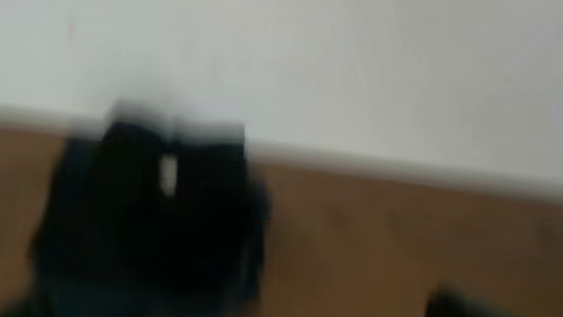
What's the straight distance from point x=385, y=128 over to point x=76, y=71?
[a] 934mm [b] 426mm
[b] 426mm
What distance separates point x=403, y=301 from the camera?
[a] 235mm [b] 515mm
[b] 515mm
how far away is point x=408, y=224 from the camera in this shot
[a] 1179mm [b] 597mm
[b] 597mm
Where along the depth axis is point x=385, y=128, counting from the camera?
[a] 1089mm [b] 569mm
[b] 569mm
Work out how far point x=84, y=134 is from the camera's viewpoint.
[a] 1060mm [b] 543mm [c] 278mm [d] 143mm
[b] 543mm
How far does the camera sit from point x=333, y=71?
[a] 115mm [b] 55mm [c] 240mm [d] 498mm
[d] 498mm
How far do you reckon point x=408, y=224 is from point x=333, y=71?
[a] 150mm [b] 258mm [c] 443mm [d] 760mm
[b] 258mm
How far off is point x=429, y=99 from whoever took this picture?
[a] 170mm [b] 301mm [c] 532mm
[c] 532mm
